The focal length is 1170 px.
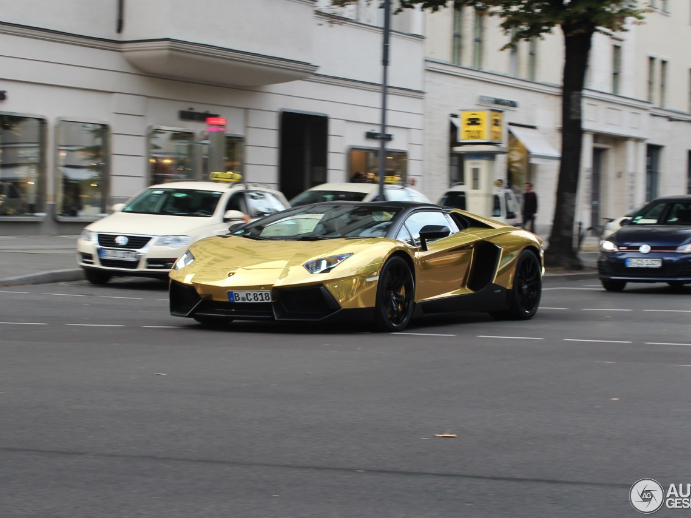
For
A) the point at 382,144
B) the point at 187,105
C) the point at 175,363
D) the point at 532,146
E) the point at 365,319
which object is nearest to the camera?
the point at 175,363

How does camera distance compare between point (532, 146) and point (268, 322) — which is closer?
point (268, 322)

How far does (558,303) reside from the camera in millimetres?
15342

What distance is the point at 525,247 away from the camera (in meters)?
12.5

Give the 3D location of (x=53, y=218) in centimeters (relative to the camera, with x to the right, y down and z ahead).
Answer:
(-617, -86, 2450)

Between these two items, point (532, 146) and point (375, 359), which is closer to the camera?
point (375, 359)

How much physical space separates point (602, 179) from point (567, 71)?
81.3 ft

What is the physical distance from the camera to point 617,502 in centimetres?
452

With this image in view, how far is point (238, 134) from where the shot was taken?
95.3 feet

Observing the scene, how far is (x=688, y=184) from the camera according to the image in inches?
2137

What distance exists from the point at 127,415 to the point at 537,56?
36.6 m

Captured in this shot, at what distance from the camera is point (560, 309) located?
14.4m

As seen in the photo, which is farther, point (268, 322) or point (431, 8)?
point (431, 8)

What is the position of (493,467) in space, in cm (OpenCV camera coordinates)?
(65, 91, 511)

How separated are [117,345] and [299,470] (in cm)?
448

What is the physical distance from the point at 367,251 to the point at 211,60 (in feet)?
54.1

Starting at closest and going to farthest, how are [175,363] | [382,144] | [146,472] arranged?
[146,472] → [175,363] → [382,144]

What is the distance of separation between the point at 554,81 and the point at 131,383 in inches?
1443

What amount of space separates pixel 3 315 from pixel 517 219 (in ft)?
65.5

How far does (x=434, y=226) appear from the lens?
1114cm

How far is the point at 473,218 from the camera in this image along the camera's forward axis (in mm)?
12190

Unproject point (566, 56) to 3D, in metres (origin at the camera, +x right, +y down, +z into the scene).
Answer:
(4.50, -4.12, 23.75)

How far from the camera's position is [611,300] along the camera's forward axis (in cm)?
1604
